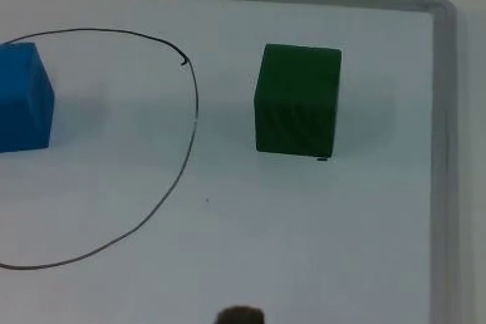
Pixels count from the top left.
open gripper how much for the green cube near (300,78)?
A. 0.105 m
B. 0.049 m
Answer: B
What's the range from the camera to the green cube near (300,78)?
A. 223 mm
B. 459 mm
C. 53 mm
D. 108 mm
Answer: B
